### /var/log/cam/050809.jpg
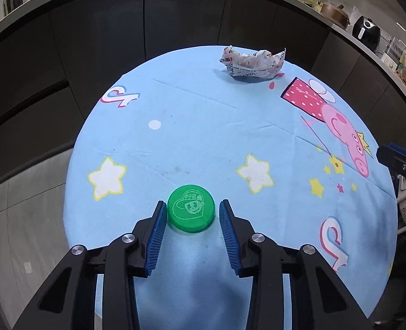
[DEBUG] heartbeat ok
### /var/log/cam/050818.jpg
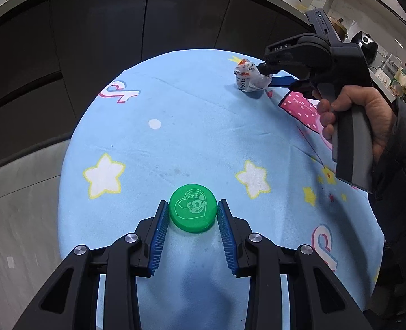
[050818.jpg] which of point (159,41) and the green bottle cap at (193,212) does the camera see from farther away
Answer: point (159,41)
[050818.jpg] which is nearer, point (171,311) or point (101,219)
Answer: point (171,311)
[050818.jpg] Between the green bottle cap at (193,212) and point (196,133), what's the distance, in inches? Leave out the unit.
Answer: 3
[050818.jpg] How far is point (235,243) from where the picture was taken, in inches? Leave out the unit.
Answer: 3
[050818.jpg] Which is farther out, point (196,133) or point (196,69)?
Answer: point (196,69)
